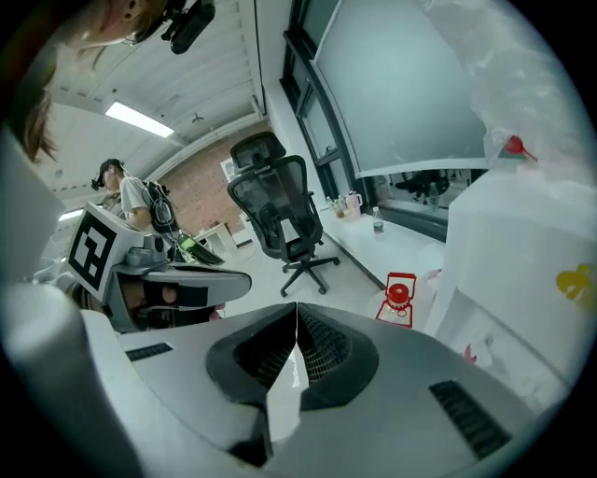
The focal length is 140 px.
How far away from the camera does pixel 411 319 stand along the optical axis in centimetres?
30.0

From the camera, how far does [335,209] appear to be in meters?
1.507

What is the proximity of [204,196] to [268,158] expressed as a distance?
3.008m

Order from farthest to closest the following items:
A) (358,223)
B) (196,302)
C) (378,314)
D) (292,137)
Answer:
(292,137)
(358,223)
(378,314)
(196,302)

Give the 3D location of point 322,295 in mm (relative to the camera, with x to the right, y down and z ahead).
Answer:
(201, 507, 1120)

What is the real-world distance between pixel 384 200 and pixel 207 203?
11.453ft

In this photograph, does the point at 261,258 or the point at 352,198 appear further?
the point at 261,258

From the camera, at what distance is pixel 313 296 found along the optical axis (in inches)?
45.12

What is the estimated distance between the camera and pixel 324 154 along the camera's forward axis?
1.708 metres

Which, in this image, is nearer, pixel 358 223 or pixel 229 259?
pixel 358 223

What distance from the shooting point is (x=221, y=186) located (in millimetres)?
2881

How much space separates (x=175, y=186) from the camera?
267.8 centimetres

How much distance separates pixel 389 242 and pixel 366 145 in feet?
2.580

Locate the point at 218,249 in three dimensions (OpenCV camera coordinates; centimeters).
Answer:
(-186.8, 33.4, 301.5)

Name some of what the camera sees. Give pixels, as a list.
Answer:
- dispenser (522, 272)

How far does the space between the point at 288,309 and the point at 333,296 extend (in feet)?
3.624

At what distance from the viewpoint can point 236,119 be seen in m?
2.336

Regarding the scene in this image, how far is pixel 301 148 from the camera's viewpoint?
75.70 inches
